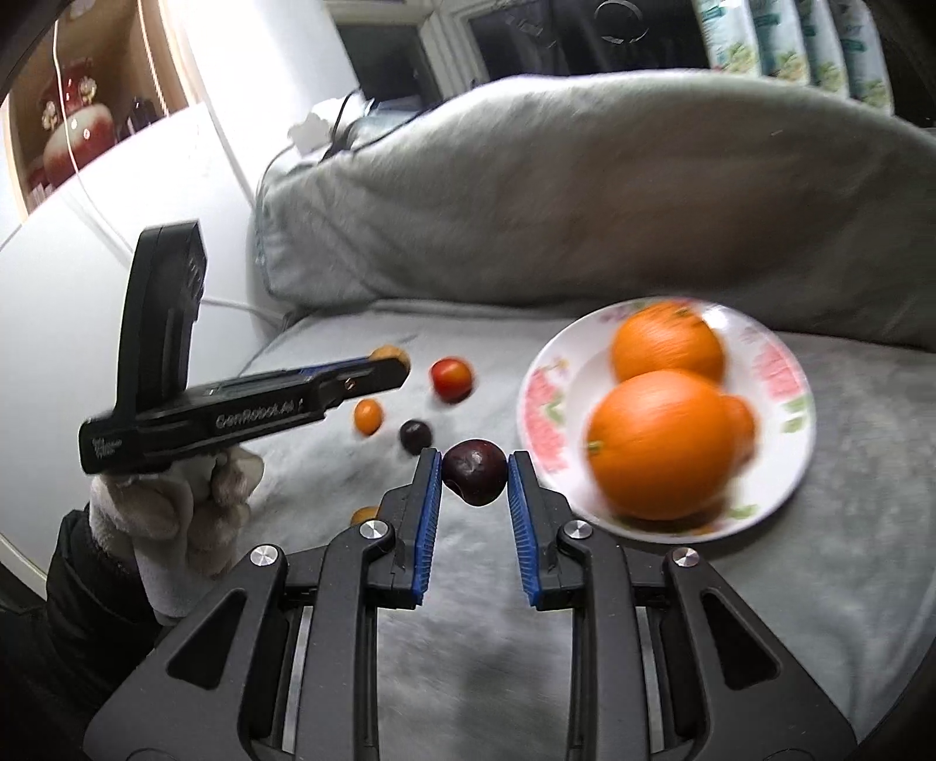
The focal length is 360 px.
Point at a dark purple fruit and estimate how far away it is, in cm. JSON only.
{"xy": [475, 463], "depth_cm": 12.1}
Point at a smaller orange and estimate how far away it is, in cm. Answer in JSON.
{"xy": [368, 413], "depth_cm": 27.2}
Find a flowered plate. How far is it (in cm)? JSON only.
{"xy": [570, 376], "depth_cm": 23.0}
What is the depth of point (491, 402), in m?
0.26
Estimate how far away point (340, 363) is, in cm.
18.3
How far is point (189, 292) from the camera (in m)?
0.13
